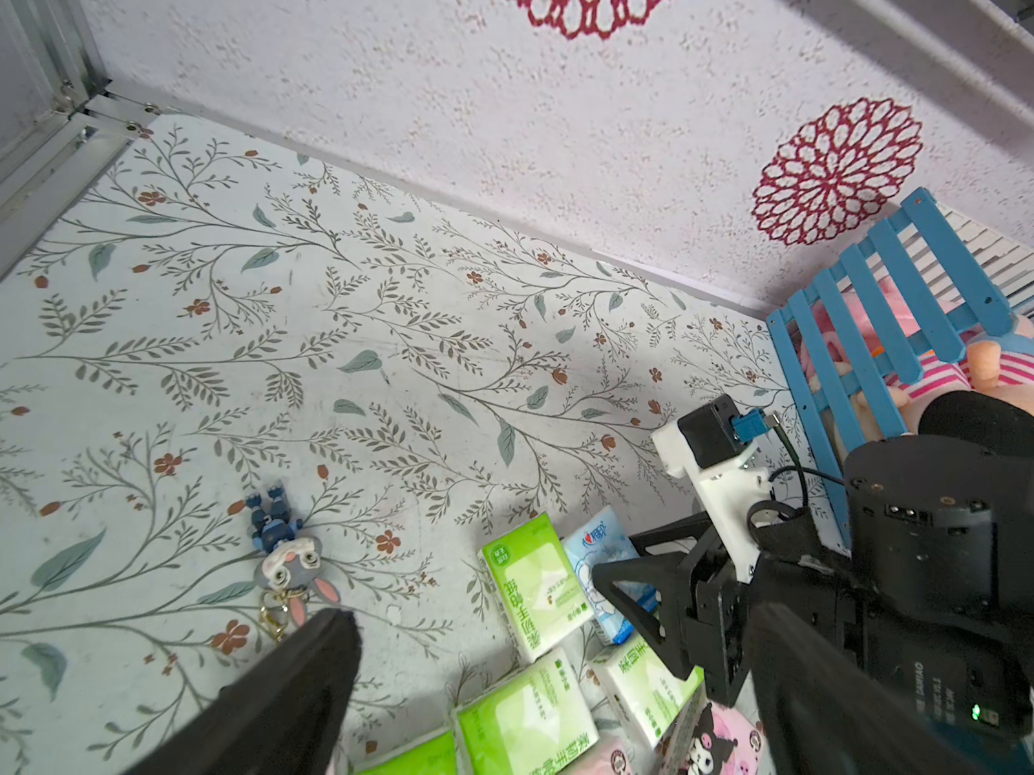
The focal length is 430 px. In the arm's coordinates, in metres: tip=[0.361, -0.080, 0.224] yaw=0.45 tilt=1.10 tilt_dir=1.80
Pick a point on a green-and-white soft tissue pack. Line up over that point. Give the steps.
Green-and-white soft tissue pack: at (647, 695)
Going straight down, the gripper lands at: (423, 670)
Offset right in the image ≈ 0.151 m
Offset up in the image ≈ -0.014 m
Image right, in the arm's axes = (cos(yaw), sin(yaw)) = (cos(0.45), sin(0.45)) = (0.900, 0.435)
Image up, in the arm's axes = (-sin(yaw), cos(yaw)) = (-0.435, 0.900)
Move = offset right · image right + offset up · image up = 0.151 · (0.900, 0.435) + (-0.014) · (-0.435, 0.900) = (0.142, 0.053) m
Goal = tip + move = (0.361, -0.080) + (0.142, 0.053) = (0.503, -0.027) m
Distance to move = √(0.142² + 0.053²) = 0.152 m
Lined up already (within 0.02 m)? 0.152 ≥ 0.02, so no
